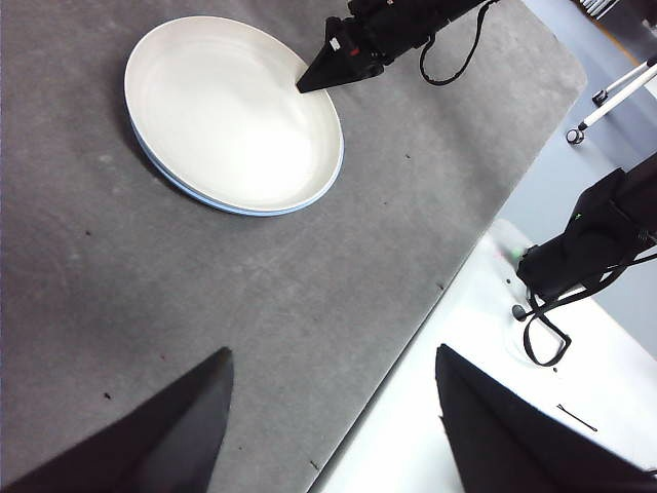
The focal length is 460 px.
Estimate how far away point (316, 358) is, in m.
0.395
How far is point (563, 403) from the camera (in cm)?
49.4
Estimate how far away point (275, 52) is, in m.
0.498
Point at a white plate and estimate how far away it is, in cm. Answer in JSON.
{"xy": [227, 114], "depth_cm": 45.3}
